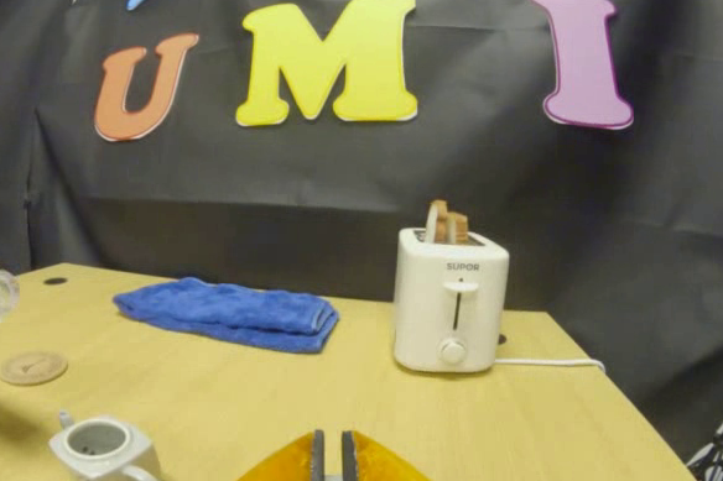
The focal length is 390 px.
(1) Which one is more distant from the lens: the folded blue towel near column 225, row 314 or the boxy white toaster near column 447, row 303?
Solution: The folded blue towel.
(2) Give me the width of the boxy white toaster near column 447, row 303, please.
Solution: 0.123 metres.
